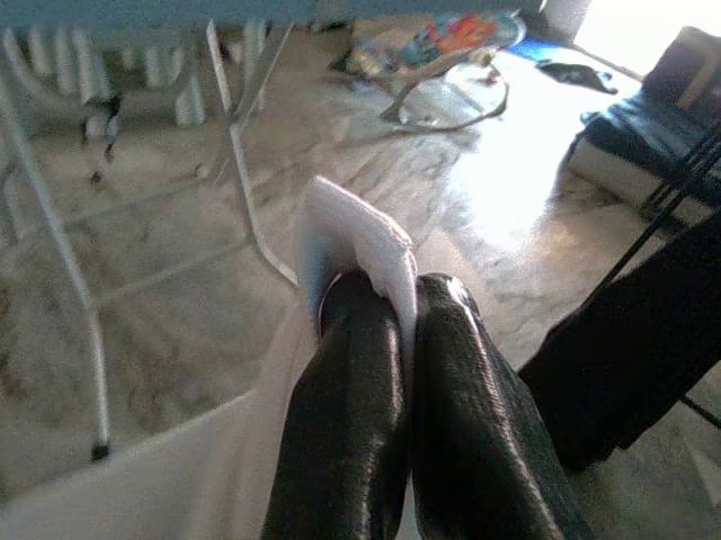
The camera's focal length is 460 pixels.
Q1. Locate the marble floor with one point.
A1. (170,259)

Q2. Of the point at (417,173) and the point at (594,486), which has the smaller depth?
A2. point at (594,486)

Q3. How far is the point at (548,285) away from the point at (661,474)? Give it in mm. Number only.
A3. 493

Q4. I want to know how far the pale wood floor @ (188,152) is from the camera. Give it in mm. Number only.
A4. Pale wood floor not found

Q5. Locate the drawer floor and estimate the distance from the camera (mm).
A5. No drawer floor visible

